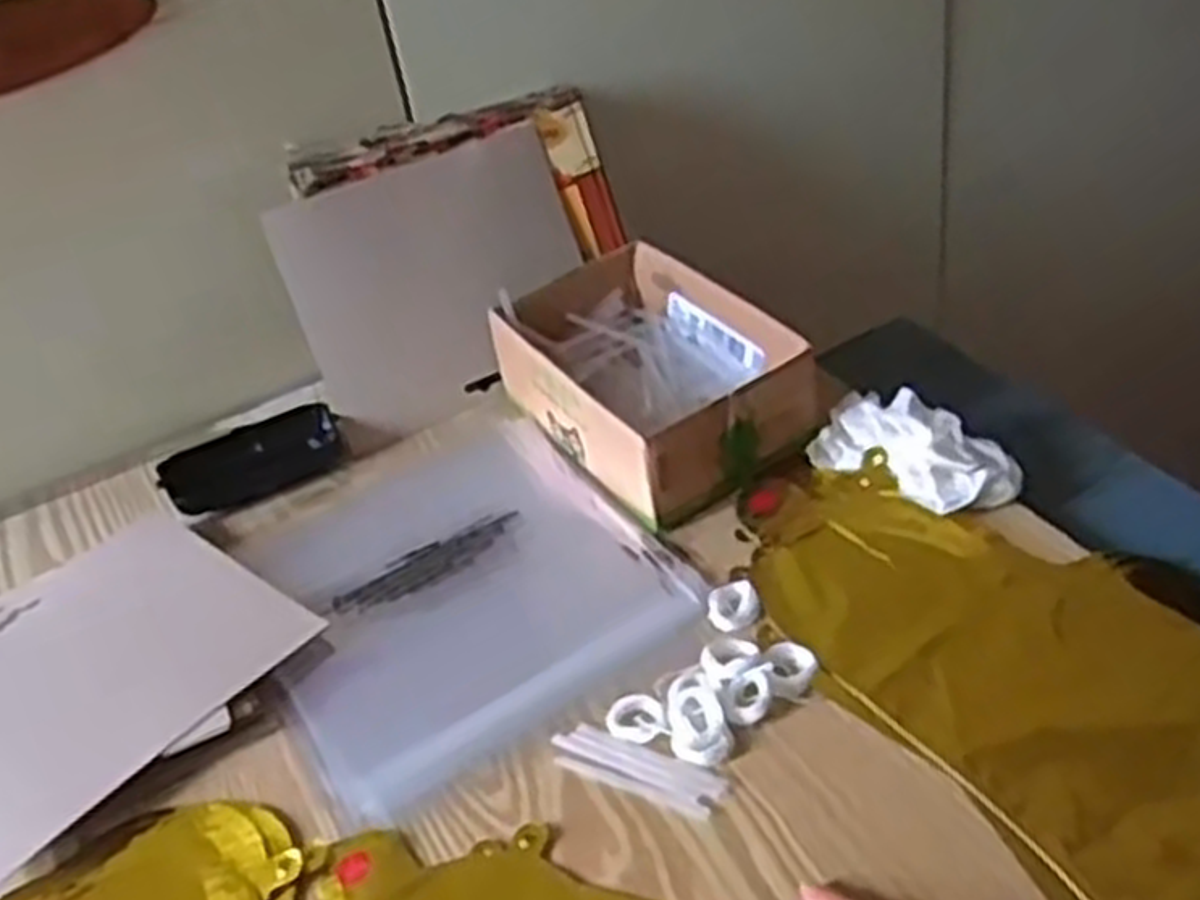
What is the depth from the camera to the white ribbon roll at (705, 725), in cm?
56.9
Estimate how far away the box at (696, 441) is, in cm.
74.9
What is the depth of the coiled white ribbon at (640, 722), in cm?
57.4
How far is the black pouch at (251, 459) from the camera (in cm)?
76.6
